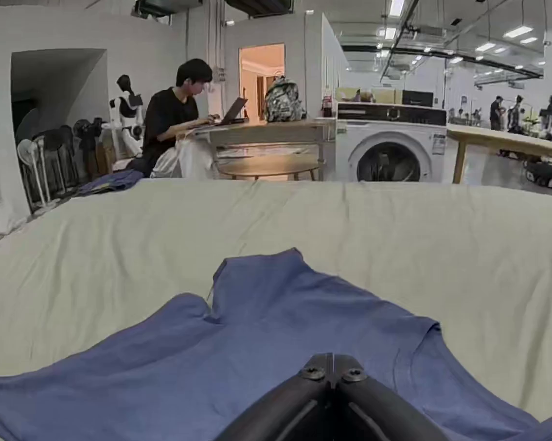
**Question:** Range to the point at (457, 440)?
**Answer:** 150 mm

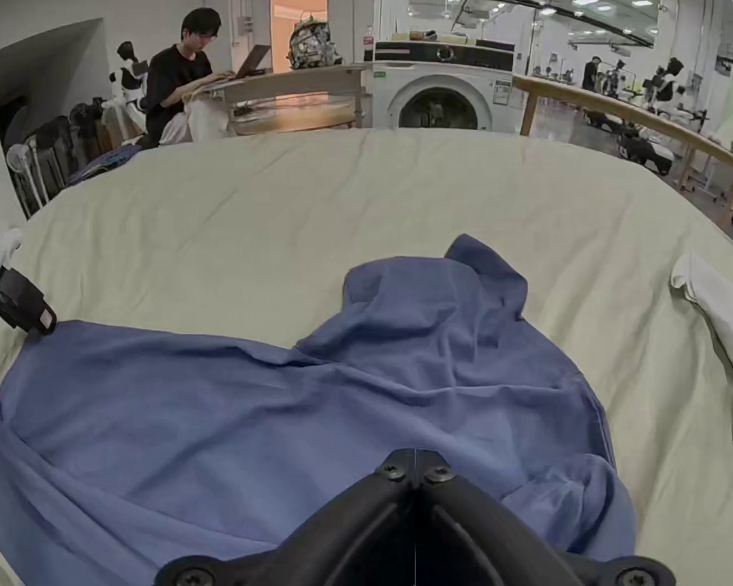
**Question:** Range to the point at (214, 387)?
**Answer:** 229 mm

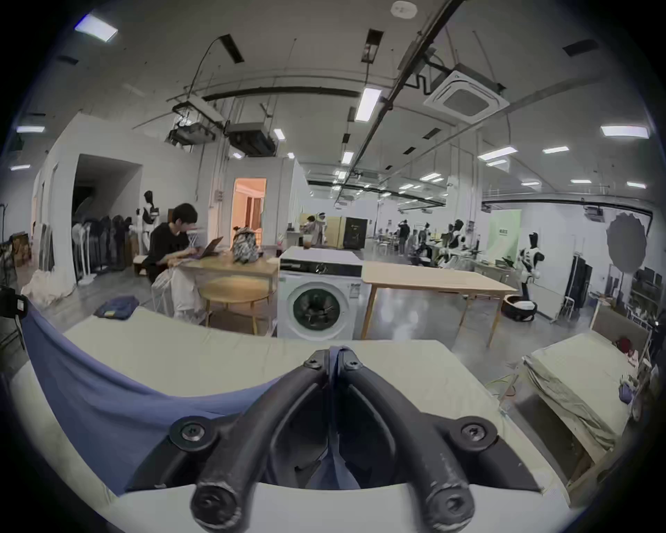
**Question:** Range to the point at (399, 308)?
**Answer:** 2990 mm

